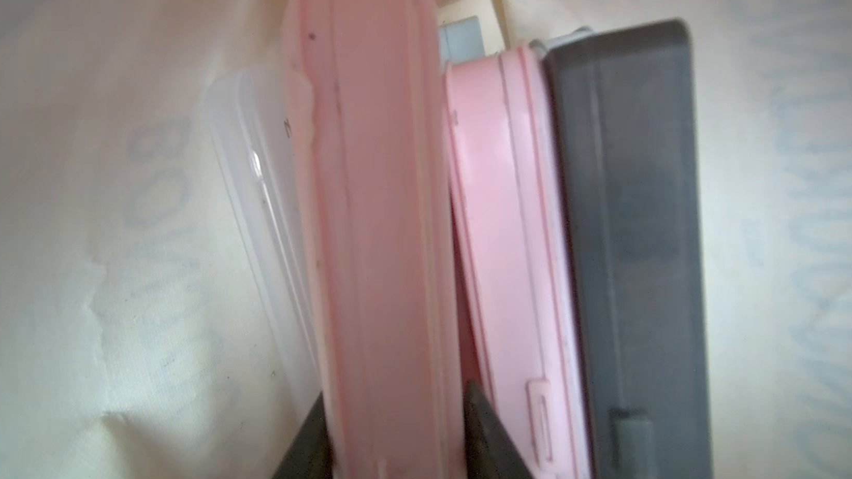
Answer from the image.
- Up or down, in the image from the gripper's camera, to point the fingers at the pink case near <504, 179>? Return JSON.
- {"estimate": "up"}
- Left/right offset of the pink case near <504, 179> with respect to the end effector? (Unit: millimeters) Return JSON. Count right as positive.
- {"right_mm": 25}
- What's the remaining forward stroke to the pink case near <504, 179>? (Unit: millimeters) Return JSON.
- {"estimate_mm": 13}
